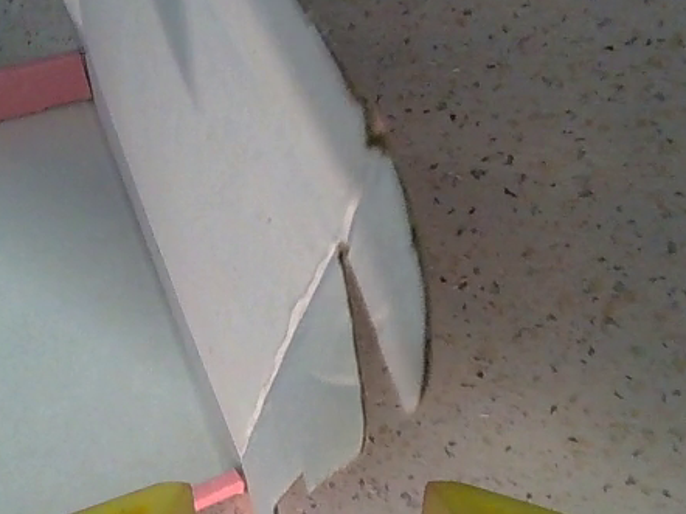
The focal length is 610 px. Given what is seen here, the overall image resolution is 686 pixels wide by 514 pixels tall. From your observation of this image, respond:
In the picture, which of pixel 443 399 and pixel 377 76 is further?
pixel 377 76

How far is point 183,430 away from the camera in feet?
0.719

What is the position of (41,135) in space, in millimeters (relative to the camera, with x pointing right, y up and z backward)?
(-138, 55, -270)

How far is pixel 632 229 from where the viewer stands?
169 mm

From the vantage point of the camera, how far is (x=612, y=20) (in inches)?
7.18

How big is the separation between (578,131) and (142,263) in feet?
0.549

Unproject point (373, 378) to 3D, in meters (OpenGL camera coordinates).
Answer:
(0.010, -0.039, -0.195)

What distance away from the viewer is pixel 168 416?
221 millimetres

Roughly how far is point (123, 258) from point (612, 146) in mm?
183

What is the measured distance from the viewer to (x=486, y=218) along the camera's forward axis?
0.188 meters

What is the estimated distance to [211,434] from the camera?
0.217 meters

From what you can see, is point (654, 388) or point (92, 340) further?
point (92, 340)

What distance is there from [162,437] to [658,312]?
0.549 feet

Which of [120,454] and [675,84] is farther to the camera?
[120,454]

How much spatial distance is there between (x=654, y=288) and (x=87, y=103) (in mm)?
247

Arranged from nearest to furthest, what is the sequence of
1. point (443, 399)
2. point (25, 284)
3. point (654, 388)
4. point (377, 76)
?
point (654, 388)
point (443, 399)
point (377, 76)
point (25, 284)

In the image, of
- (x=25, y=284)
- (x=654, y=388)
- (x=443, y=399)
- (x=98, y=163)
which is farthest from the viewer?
(x=98, y=163)

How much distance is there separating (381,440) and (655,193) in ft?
0.346

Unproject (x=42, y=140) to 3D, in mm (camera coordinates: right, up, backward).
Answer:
(-136, 53, -268)

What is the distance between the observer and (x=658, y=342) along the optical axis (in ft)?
0.530

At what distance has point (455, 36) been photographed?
20.4 cm

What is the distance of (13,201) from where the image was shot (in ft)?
0.827
